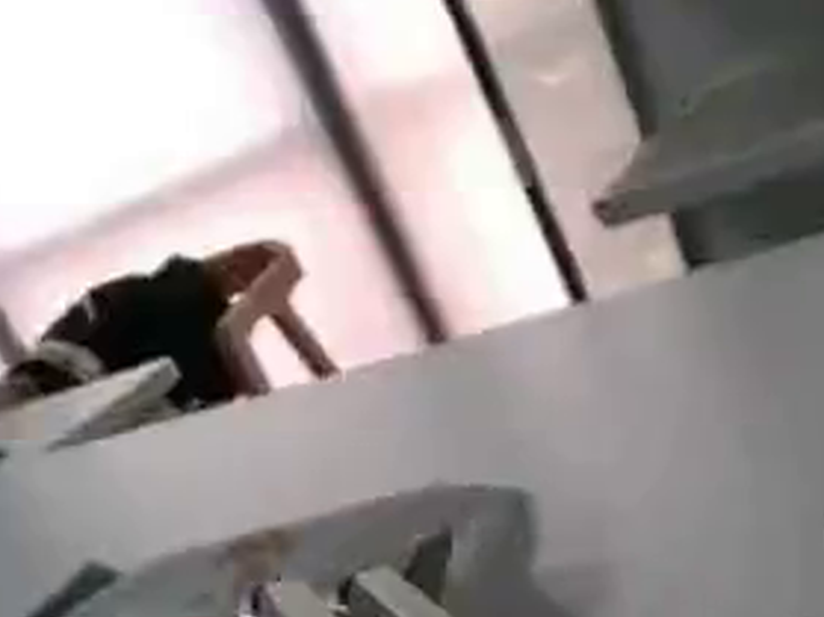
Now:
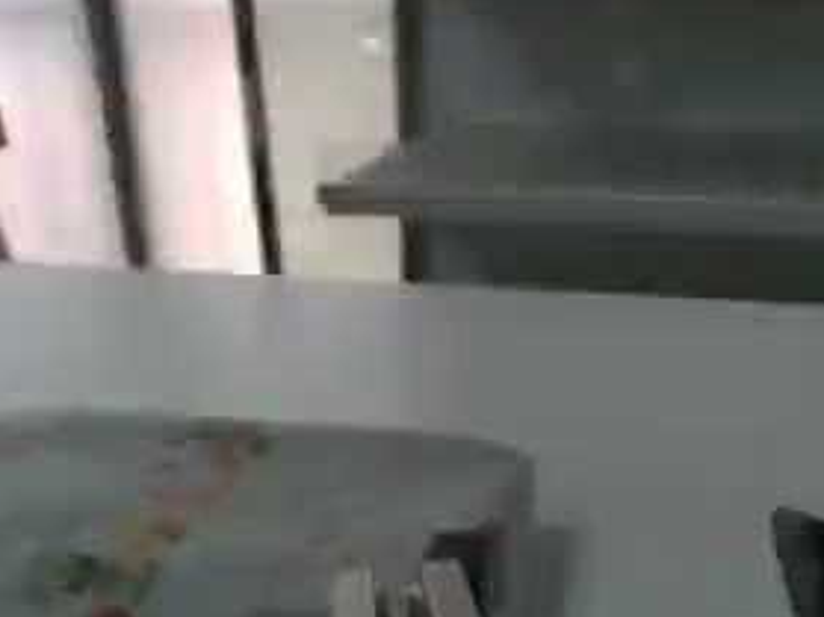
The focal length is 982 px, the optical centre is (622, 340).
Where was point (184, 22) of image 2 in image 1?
[409, 108]
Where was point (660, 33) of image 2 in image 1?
out of view
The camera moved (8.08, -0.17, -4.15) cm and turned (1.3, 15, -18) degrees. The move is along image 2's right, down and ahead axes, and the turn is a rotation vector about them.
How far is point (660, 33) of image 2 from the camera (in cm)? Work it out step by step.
Same point in image 1: out of view, so can't triangulate
Estimated depth ~ 142.4 cm
